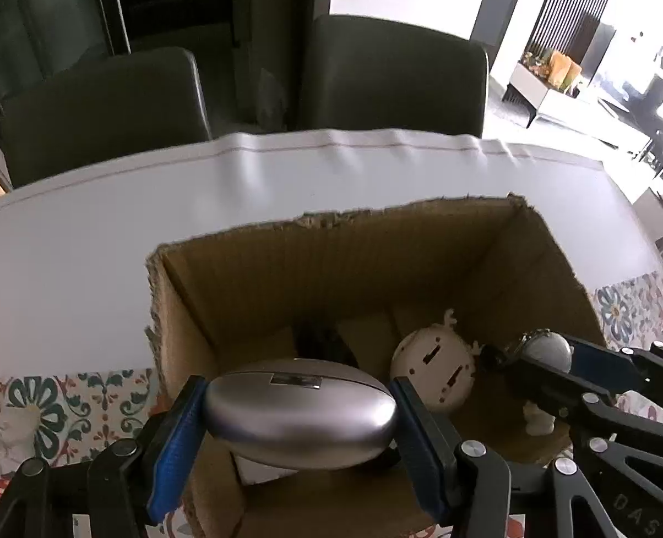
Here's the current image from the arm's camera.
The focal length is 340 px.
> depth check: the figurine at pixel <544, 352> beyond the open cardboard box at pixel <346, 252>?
no
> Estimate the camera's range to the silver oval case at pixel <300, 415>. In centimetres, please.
about 8.6cm
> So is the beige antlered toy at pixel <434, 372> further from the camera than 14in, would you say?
no
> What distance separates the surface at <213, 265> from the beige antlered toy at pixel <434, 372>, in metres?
about 0.174m
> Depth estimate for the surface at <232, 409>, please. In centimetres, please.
about 8.6cm
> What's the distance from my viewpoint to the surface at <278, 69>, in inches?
about 50.7in
